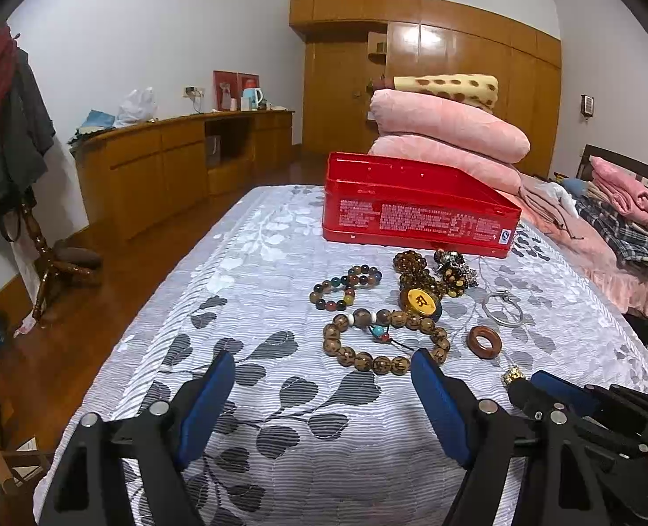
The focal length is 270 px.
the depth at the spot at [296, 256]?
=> 0.269 meters
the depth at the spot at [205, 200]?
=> 1.771 meters
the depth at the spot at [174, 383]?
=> 0.133 meters
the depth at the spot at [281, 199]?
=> 0.415 meters
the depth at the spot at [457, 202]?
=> 0.267 meters
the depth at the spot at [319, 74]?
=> 3.302 meters
